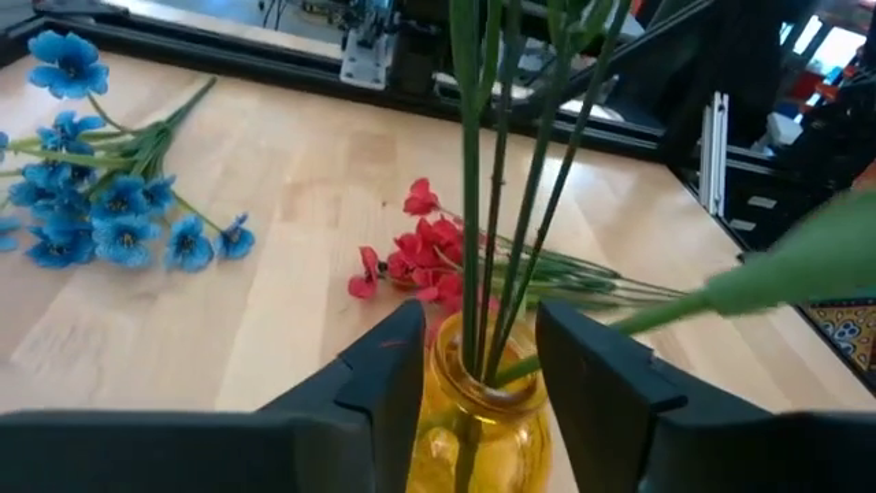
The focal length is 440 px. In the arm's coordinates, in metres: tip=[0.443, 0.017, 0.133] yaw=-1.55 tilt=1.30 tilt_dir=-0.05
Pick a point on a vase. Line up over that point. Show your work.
Vase: at (507, 411)
Going straight down, the gripper lands at: (459, 384)
Offset right in the picture ≈ 0.014 m
Offset up in the picture ≈ -0.005 m
Picture right, in the arm's axes = (cos(yaw), sin(yaw)) = (cos(-1.55), sin(-1.55)) = (0.021, -1.000)
Picture up, in the arm's axes = (-sin(yaw), cos(yaw)) = (1.000, 0.021)
Move = offset right × picture right + offset up × picture up = 0.014 × (0.021, -1.000) + (-0.005) × (1.000, 0.021) = (-0.005, -0.014) m
Goal = tip + move = (0.443, 0.017) + (-0.005, -0.014) = (0.438, 0.003) m
Length of the move = √((-0.005)² + (-0.014)²) = 0.015 m
Lined up before the move (within 0.02 m)? 0.015 < 0.02, so yes
